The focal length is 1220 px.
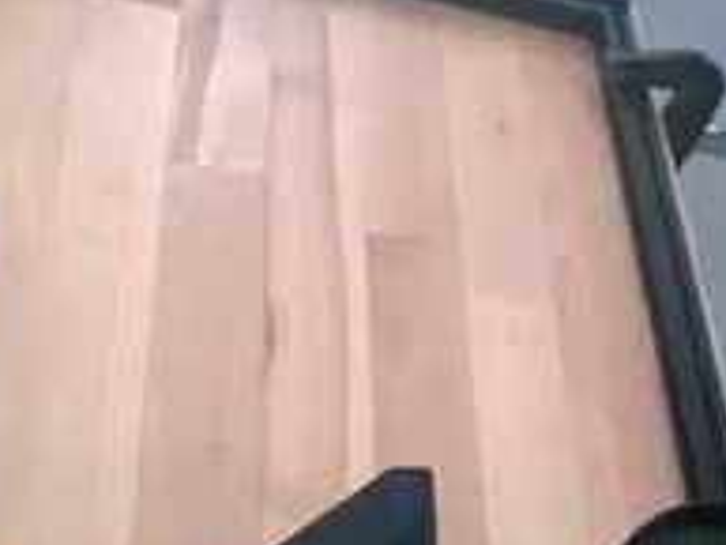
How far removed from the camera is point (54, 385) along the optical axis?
49.1 centimetres

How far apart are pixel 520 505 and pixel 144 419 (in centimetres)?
15.7

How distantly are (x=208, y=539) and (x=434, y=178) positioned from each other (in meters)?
0.235

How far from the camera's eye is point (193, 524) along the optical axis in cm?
46.8

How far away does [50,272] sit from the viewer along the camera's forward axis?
1.721ft

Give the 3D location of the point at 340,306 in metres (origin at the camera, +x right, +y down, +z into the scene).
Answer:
(-0.008, 0.016, 0.553)

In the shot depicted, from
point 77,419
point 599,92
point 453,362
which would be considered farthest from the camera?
point 599,92

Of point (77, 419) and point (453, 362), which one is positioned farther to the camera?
point (453, 362)

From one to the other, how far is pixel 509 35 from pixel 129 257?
0.933 feet

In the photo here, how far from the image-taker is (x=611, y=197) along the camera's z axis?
2.133ft

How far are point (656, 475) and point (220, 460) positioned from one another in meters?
0.195

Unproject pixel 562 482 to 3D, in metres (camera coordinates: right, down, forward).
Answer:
(0.088, 0.092, 0.522)

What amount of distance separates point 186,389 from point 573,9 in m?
0.358

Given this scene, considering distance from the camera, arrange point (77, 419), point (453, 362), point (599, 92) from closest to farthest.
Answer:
point (77, 419) < point (453, 362) < point (599, 92)

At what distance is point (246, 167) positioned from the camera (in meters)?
0.592

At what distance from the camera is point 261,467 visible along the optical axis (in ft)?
1.607

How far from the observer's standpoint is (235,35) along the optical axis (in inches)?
25.46

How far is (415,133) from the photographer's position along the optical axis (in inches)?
25.11

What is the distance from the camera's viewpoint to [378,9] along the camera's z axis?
693 mm

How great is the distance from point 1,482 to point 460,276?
0.228m

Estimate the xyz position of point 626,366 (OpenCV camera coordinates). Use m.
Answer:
(0.129, 0.045, 0.576)

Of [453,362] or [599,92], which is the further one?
[599,92]
